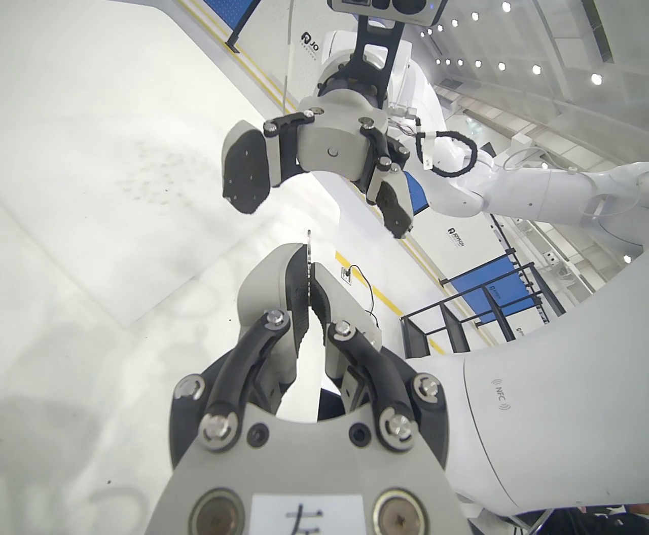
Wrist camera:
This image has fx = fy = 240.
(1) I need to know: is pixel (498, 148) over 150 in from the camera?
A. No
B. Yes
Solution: B
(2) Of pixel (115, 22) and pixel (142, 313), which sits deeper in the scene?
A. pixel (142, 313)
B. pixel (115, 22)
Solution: B
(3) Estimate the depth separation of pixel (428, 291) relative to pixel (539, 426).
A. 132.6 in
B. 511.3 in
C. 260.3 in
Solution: A
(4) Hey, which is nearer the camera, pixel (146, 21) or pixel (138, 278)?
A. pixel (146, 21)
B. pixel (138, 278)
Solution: B
